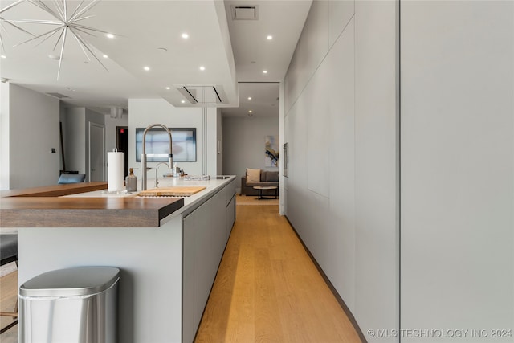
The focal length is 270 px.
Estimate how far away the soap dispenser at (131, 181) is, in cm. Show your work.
Edge pixels: (131, 167), (131, 192)
Actual span: about 16.8 cm
Span in the image = 192 - 167 = 25 px
Distance from the camera = focal length * actual span / span in the image = 270 * 16.8 / 25 = 181.4 cm
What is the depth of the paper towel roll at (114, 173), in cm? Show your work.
Edge pixels: (115, 149), (115, 191)
Actual span: about 26.5 cm
Span in the image = 191 - 149 = 42 px
Distance from the camera = focal length * actual span / span in the image = 270 * 26.5 / 42 = 170.4 cm
